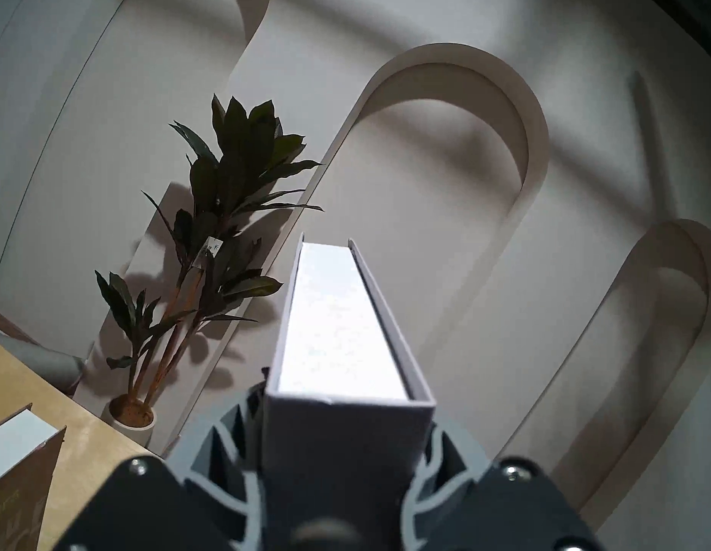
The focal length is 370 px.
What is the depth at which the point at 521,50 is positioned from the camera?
140.6 centimetres

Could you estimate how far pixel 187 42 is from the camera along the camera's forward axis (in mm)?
1537

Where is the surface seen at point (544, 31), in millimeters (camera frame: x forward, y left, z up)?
(1399, -776, 1001)

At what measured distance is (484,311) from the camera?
150.1 centimetres

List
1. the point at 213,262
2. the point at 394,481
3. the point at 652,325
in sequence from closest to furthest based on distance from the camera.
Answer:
the point at 394,481, the point at 213,262, the point at 652,325

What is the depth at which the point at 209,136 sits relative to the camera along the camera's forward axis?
1.570 m

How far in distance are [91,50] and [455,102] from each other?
1.717 meters

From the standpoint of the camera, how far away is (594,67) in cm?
141.6

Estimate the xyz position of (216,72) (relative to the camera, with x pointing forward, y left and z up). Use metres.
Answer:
(1.553, 0.606, 0.904)

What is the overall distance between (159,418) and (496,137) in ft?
6.380

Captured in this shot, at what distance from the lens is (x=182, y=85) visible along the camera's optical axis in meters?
1.554

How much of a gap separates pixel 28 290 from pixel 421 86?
2.161 metres

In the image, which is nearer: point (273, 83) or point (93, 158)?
point (273, 83)

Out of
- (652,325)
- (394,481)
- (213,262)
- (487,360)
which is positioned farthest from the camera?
(652,325)

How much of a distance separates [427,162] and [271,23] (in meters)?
0.849

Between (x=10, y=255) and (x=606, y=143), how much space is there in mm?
2856

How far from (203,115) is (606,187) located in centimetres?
173.9

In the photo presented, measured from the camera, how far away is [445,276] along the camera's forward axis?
1.669m

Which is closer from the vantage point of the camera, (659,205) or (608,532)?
(659,205)

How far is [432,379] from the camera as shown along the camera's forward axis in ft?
5.017

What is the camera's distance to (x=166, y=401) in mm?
1509

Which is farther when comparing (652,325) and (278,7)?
(652,325)

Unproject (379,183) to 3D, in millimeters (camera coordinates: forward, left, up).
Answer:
(1634, -107, 406)
